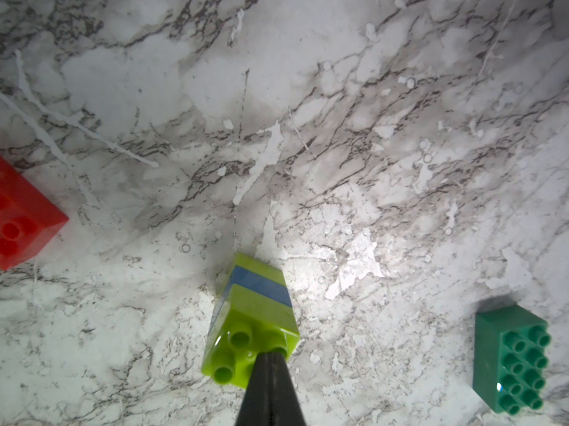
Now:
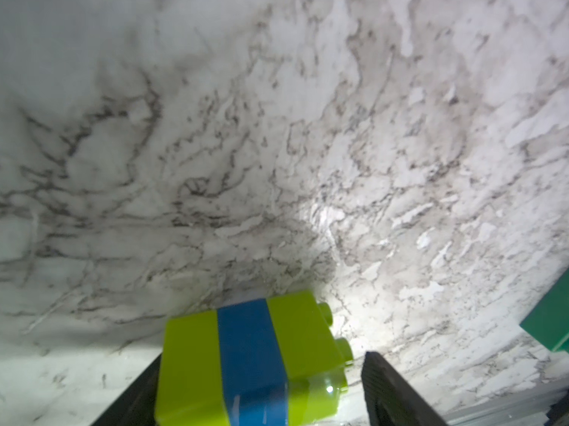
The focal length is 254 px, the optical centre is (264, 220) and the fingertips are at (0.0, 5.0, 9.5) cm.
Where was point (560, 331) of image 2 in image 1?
[492, 392]
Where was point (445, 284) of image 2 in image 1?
[357, 377]
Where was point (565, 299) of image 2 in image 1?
[482, 362]
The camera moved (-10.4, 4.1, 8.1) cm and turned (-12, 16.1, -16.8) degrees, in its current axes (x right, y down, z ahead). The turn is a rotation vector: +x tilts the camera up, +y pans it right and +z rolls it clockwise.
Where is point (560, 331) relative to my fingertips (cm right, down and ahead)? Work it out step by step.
Match in image 1: (492, 392)
Lens distortion: small
Corrected for the turn = (492, 392) rotated by (12, -16.1, 16.8) degrees = (336, 339)
Parallax in x = 336 - 560 = -224 px
Pixels from centre = 336 - 264 = 72 px
Depth = (focal length * move right - pixels from centre * move ahead) / parallax = (254 * (-10.4) - 72 * 8.1) / (-224) = (-2641.6 - 583.2) / (-224) = -3224.8 / (-224) = 14.4 cm
Right of the camera ~ 16.9 cm
Down from the camera ~ 5.9 cm
Offset = (right, down, depth) - fingertips = (16.9, 5.9, 14.4) - (0.0, 5.0, 9.5) = (16.9, 0.9, 4.9) cm
Between the fingers? no
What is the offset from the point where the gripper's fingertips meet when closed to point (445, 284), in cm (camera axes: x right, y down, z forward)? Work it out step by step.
Match in image 1: (357, 377)
Lens distortion: small
Corrected for the turn = (357, 377) rotated by (12, -16.1, 16.8) degrees = (242, 315)
Parallax in x = 242 - 445 = -203 px
Pixels from centre = 242 - 264 = -22 px
Depth = (focal length * move right - pixels from centre * move ahead) / parallax = (254 * (-10.4) - (-22) * 8.1) / (-203) = (-2641.6 - (-178.2)) / (-203) = -2463.4 / (-203) = 12.1 cm
Right of the camera ~ 8.6 cm
Down from the camera ~ 2.8 cm
Offset = (right, down, depth) - fingertips = (8.6, 2.8, 12.1) - (0.0, 5.0, 9.5) = (8.6, -2.2, 2.6) cm
Between the fingers? no
